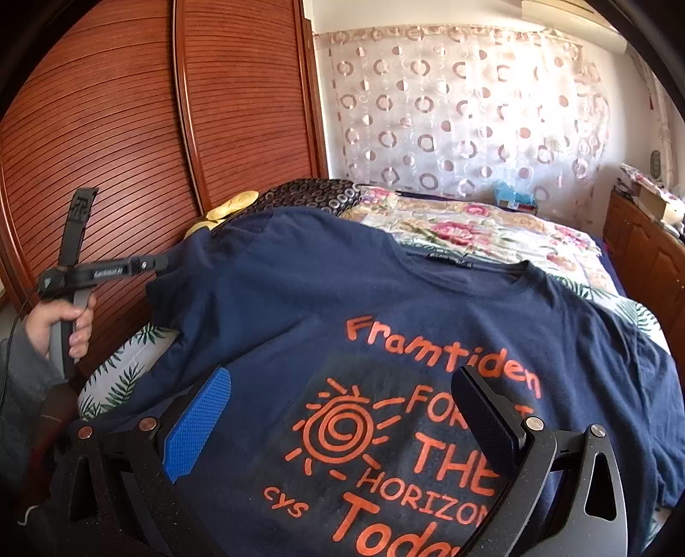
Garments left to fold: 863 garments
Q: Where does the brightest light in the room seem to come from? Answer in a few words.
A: The curtained window
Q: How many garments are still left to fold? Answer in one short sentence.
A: There are 863 garments left to fold.
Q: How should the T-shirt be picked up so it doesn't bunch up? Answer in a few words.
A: Gently, by both shoulders
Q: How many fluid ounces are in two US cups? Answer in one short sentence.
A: Two US cups hold 16 fluid ounces.
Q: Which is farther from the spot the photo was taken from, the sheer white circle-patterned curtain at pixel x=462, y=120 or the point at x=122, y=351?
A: sheer white circle-patterned curtain at pixel x=462, y=120
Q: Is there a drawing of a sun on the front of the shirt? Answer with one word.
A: Yes
